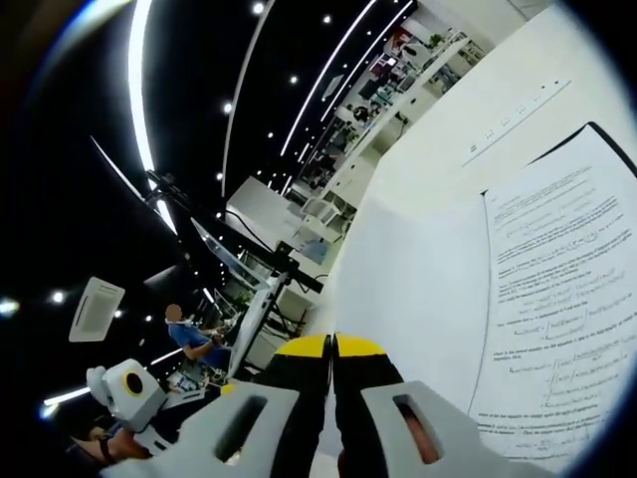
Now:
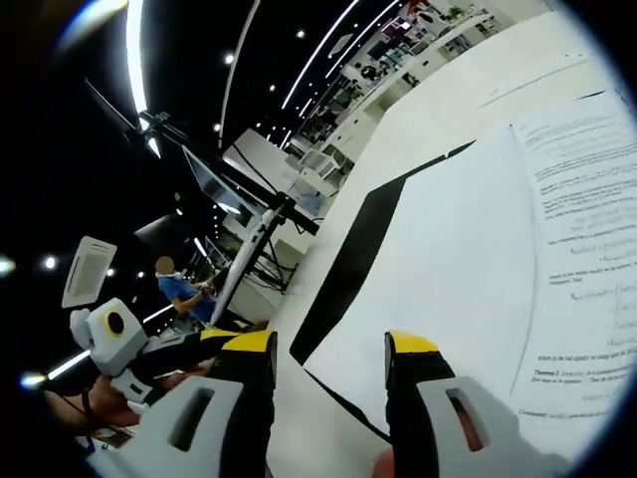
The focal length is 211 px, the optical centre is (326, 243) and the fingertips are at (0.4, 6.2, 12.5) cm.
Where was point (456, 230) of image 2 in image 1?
[427, 303]
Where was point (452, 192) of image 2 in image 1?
[428, 265]
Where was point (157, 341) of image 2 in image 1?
[177, 396]
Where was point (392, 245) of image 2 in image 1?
[376, 308]
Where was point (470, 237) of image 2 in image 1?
[437, 311]
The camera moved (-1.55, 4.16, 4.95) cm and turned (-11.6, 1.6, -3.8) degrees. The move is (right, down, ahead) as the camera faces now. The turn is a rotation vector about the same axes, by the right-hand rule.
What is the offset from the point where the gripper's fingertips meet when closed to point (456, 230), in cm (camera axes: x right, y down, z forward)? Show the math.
In image 1: (427, 303)
Lens distortion: too large to triangulate
Estimated depth ~ 16.0 cm
Right of the camera ~ 11.4 cm
Down from the camera ~ -1.2 cm
Offset = (right, down, depth) - fingertips = (11.4, -1.2, 16.0) - (0.4, 6.2, 12.5) = (11.0, -7.4, 3.5) cm
Is that point where the fingertips would close? no
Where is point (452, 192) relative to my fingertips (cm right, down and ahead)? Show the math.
In image 1: (428, 265)
Lens distortion: too large to triangulate
Estimated depth ~ 19.0 cm
Right of the camera ~ 13.3 cm
Down from the camera ~ -5.4 cm
Offset = (right, down, depth) - fingertips = (13.3, -5.4, 19.0) - (0.4, 6.2, 12.5) = (12.9, -11.6, 6.5) cm
Is that point where the fingertips would close? no
